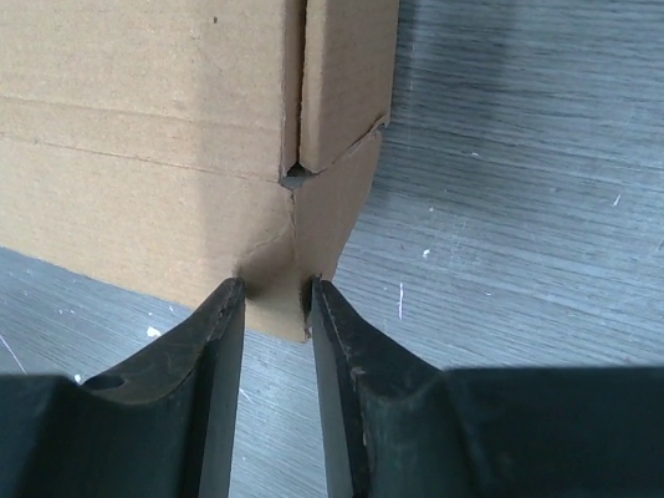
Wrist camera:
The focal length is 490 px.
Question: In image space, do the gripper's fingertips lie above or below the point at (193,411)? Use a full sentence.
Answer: The gripper's fingertips appear above the point at (193,411) in the picture.

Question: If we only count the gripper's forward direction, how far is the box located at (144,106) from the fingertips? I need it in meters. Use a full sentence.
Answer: The along-axis distance from the fingertips to the box works out to 0.034 m.

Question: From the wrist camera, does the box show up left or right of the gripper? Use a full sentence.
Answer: The box lies to the gripper's left.

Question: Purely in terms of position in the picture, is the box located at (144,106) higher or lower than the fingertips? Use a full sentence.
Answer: In the picture, the box located at (144,106) appears higher than the fingertips.

